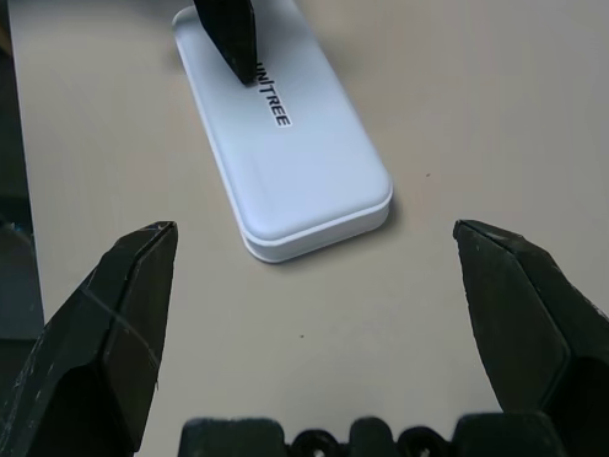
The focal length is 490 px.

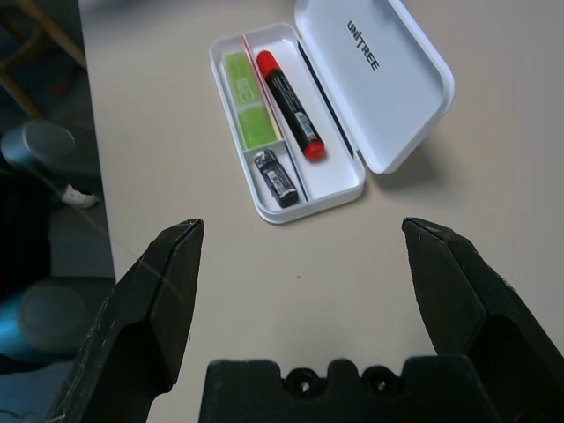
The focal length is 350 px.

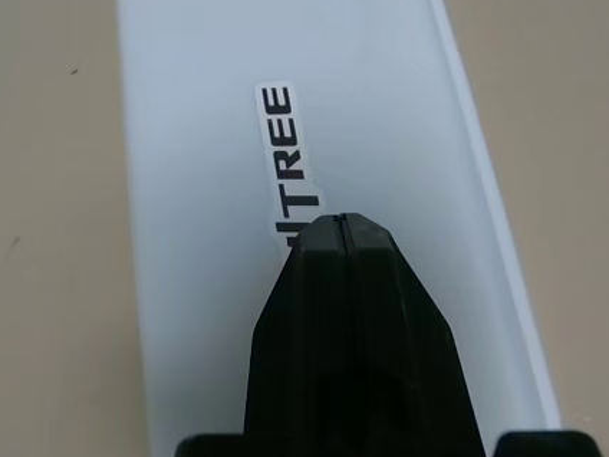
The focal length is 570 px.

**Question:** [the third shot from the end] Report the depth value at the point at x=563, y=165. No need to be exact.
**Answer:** About 290 millimetres from the camera.

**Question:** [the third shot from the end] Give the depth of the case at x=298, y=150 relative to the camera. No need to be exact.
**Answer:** 280 millimetres.

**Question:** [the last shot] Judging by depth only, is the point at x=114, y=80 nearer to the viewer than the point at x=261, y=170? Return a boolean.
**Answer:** False

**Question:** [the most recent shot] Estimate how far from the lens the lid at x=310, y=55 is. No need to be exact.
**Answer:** Its depth is about 143 millimetres.

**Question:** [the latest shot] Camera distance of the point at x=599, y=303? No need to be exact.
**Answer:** It's roughly 129 millimetres from the lens.

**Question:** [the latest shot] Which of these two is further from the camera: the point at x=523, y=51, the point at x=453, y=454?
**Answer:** The point at x=523, y=51 is further.

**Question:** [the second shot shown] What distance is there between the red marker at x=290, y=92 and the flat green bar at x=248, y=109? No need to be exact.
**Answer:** Approximately 38 millimetres.

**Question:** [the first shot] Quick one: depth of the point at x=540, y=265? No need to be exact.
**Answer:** Its depth is about 95 millimetres.

